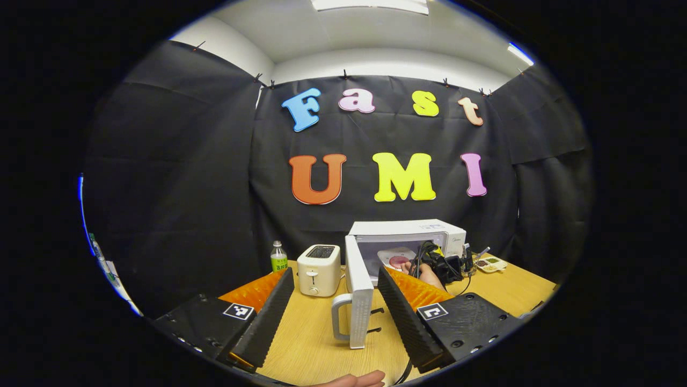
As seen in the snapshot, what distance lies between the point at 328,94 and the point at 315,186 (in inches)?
26.52

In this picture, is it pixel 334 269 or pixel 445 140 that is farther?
pixel 445 140

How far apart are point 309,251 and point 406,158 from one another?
0.701m

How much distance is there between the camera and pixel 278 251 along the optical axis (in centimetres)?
53.4

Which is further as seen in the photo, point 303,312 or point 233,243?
point 233,243

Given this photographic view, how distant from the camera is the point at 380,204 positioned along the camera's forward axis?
84.4cm

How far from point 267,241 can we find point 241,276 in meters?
0.292

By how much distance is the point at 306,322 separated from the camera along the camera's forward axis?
1.083 ft

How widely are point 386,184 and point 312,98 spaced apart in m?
0.748

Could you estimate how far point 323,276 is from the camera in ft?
1.516

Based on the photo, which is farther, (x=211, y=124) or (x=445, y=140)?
(x=445, y=140)

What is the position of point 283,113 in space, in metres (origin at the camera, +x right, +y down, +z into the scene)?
(-0.357, -0.577, 0.901)

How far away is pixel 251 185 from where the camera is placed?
0.866m

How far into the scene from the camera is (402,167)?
2.785 feet

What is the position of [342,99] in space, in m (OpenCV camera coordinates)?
(0.009, -0.663, 0.894)

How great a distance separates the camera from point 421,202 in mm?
821

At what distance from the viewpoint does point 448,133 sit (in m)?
0.822

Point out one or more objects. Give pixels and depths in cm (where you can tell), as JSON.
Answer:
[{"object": "swung-out door", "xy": [358, 293], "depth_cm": 19.8}, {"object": "desk", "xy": [311, 344]}]
